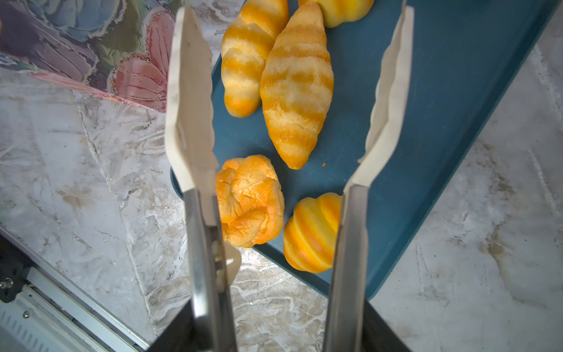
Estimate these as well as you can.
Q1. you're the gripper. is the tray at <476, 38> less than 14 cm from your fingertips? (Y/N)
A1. N.

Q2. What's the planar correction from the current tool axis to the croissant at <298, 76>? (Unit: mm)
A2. The gripper should go 16 mm right and 83 mm up.

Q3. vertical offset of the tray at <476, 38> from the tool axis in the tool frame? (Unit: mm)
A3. In gripper coordinates, the vertical correction needed to align with the tray at <476, 38> is 114 mm up.

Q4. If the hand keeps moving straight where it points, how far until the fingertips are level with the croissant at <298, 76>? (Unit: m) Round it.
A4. Looks like 0.12 m.

